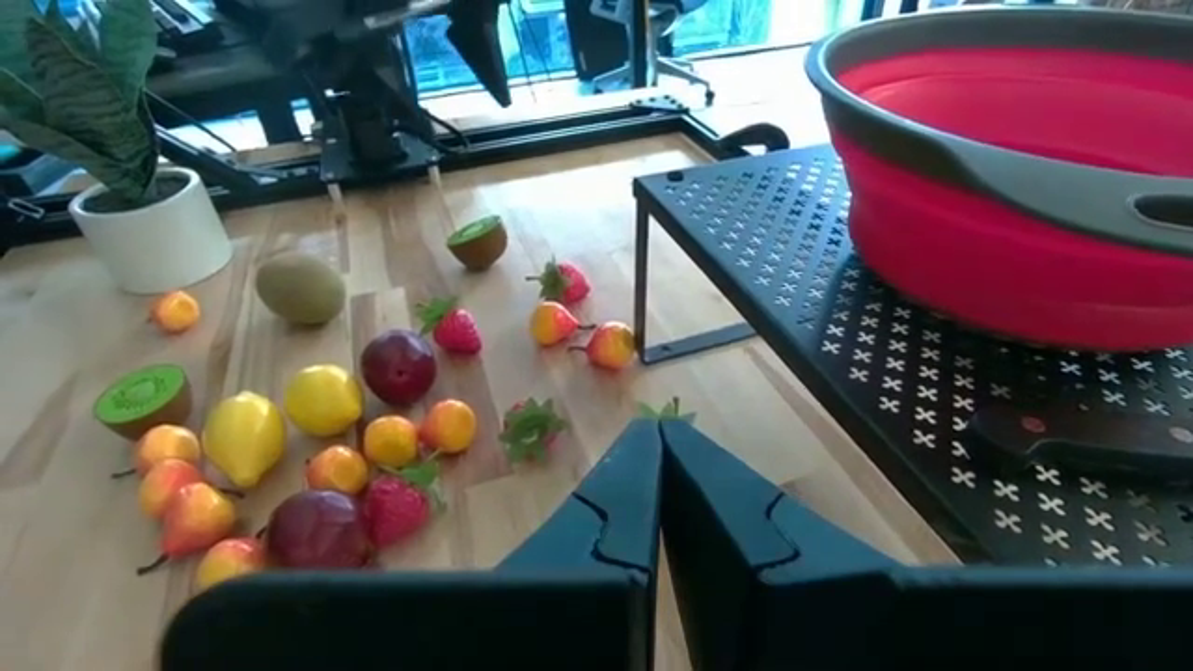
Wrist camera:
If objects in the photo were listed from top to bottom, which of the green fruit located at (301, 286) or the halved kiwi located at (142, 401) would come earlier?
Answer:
the green fruit
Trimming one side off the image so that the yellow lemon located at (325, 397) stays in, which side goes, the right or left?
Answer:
right
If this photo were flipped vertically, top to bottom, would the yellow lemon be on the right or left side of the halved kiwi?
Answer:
right
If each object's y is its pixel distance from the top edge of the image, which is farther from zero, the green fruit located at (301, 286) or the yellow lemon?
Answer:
the yellow lemon
